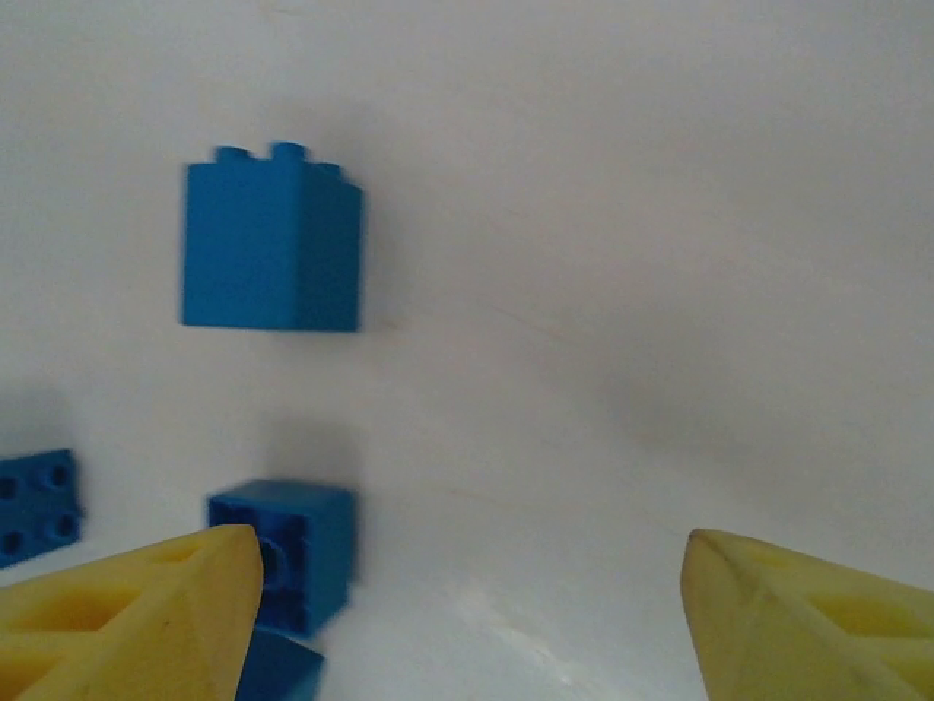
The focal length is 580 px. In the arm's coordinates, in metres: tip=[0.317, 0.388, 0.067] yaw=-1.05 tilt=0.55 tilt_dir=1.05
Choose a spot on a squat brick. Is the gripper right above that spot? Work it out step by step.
Squat brick: at (285, 544)
Spot straight below the gripper: (531, 487)
Error right in the image ≈ -0.058 m
Error up in the image ≈ -0.014 m
Image right, in the arm's axes = (cos(yaw), sin(yaw)) = (cos(-1.05), sin(-1.05)) = (0.498, -0.867)
Image up, in the arm's axes = (-sin(yaw), cos(yaw)) = (0.867, 0.498)
Move = error right · image right + error up · image up = -0.058 · (0.498, -0.867) + (-0.014) · (0.867, 0.498) = (-0.041, 0.043) m
Target = tip + move = (0.317, 0.388) + (-0.041, 0.043) = (0.276, 0.431) m
Length of the move = √((-0.041)² + 0.043²) = 0.059 m
Lined up (within 0.02 m)? 0.059 ≥ 0.02, so no
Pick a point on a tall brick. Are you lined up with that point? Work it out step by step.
Tall brick: at (270, 241)
Spot straight below the gripper: (531, 487)
Error right in the image ≈ -0.053 m
Error up in the image ≈ 0.058 m
Image right, in the arm's axes = (cos(yaw), sin(yaw)) = (cos(-1.05), sin(-1.05)) = (0.498, -0.867)
Image up, in the arm's axes = (-sin(yaw), cos(yaw)) = (0.867, 0.498)
Move = error right · image right + error up · image up = -0.053 · (0.498, -0.867) + 0.058 · (0.867, 0.498) = (0.024, 0.075) m
Target = tip + move = (0.317, 0.388) + (0.024, 0.075) = (0.341, 0.463) m
Length of the move = √(0.024² + 0.075²) = 0.079 m
Lined up (within 0.02 m)? 0.079 ≥ 0.02, so no
